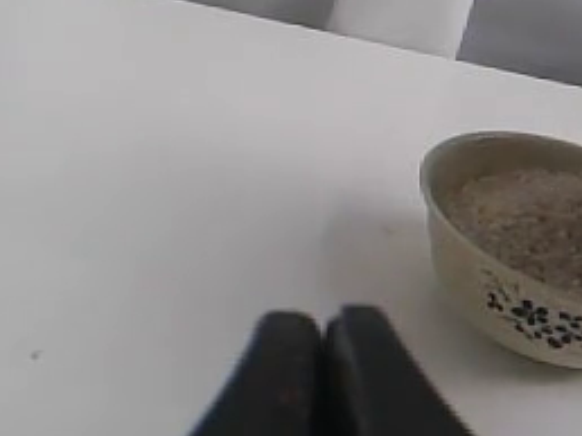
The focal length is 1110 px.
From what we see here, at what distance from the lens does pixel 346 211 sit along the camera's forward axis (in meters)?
0.513

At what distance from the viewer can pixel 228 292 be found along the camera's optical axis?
1.460ft

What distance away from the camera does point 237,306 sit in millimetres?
439

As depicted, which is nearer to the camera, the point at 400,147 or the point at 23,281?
the point at 23,281

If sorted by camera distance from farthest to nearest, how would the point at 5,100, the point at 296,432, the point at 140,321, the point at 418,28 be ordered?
the point at 418,28
the point at 5,100
the point at 140,321
the point at 296,432

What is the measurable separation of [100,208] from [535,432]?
0.202 metres

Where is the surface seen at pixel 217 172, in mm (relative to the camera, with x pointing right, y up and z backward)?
(-35, 21, -522)

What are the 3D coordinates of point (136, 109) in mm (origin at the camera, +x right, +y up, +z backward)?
(-78, 55, -558)

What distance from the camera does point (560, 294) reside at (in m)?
0.389

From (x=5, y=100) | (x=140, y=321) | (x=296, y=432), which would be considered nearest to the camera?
(x=296, y=432)

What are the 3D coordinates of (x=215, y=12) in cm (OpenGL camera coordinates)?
(-4.7, 12.8, -68.5)

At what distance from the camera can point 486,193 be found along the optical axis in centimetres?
48.0

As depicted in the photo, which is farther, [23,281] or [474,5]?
[474,5]

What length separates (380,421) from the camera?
0.092m

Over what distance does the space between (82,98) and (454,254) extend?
23.0 centimetres

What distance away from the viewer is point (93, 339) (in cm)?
40.9

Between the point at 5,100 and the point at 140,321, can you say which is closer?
the point at 140,321

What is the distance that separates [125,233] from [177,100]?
0.128 meters

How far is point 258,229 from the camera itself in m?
0.487

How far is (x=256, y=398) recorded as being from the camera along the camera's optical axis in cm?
9.6

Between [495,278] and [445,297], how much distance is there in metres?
0.063

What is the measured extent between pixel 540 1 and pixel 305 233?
0.304 metres

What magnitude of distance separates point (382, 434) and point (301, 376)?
0.012m
